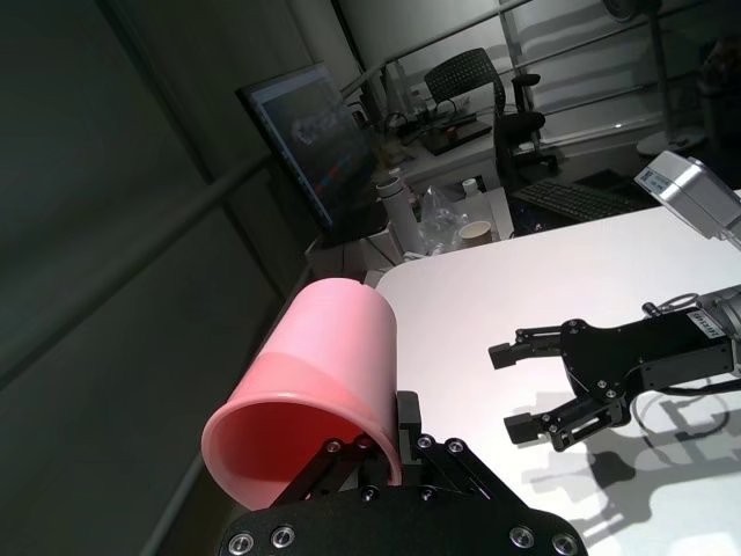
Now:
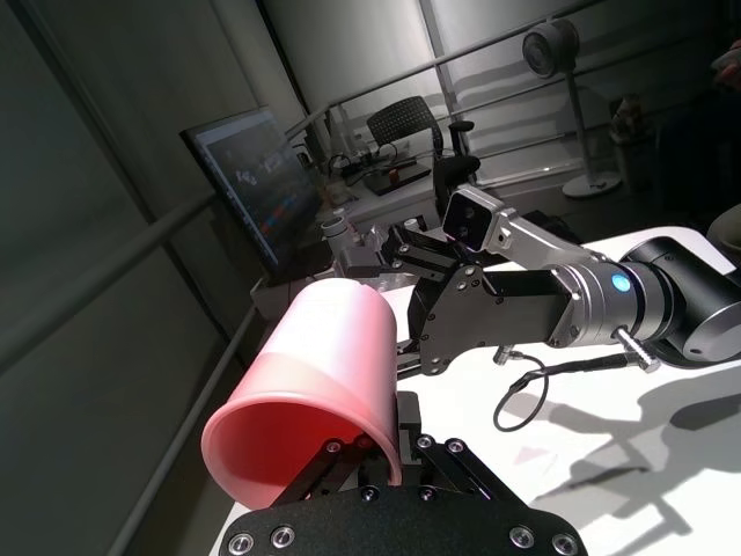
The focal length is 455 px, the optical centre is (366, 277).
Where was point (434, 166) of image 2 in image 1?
[495, 123]
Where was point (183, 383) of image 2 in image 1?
[241, 340]
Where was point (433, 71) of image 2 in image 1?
[497, 19]
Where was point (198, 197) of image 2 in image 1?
[254, 157]
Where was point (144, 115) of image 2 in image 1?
[201, 75]
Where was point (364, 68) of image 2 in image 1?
[423, 20]
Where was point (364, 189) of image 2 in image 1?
[420, 148]
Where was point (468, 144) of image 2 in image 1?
[532, 99]
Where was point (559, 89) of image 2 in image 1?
[640, 34]
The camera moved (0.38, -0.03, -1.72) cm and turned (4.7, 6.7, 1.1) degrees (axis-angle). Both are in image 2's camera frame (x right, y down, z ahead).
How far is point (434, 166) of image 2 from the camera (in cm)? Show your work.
Match in image 1: (495, 123)
Lens distortion: small
With the camera's turn undone = (495, 123) rotated by (-4.7, -6.7, -1.1) degrees = (434, 165)
Disparity in y = 165 - 166 = -1 px, too small to triangulate
Depth ≈ 181.1 cm
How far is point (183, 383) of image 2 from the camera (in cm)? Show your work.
Match in image 1: (241, 340)
Lens distortion: small
With the camera's turn undone = (241, 340) rotated by (-4.7, -6.7, -1.1) degrees = (181, 385)
Disparity in x = 181 - 183 = -2 px, too small to triangulate
Depth ≈ 125.3 cm
